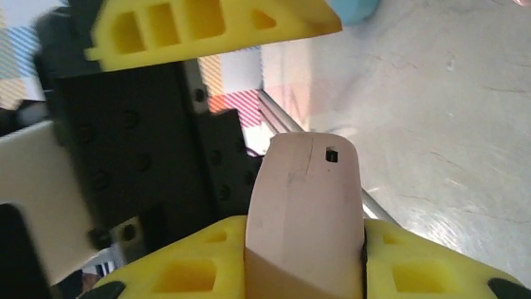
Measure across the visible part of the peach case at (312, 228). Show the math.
Physical span ~ 2.6 cm
Edge pixels: (246, 228), (363, 228)
Span in pixels = 363 - 246 = 117 px
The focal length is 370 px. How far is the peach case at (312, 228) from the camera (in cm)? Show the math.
Depth = focal length * physical span / span in pixels = 370 * 2.6 / 117 = 8.2 cm
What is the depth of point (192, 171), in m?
0.149
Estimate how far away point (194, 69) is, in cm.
15.7
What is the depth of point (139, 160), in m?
0.132
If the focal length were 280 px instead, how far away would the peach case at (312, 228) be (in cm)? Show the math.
Depth = focal length * physical span / span in pixels = 280 * 2.6 / 117 = 6.2 cm
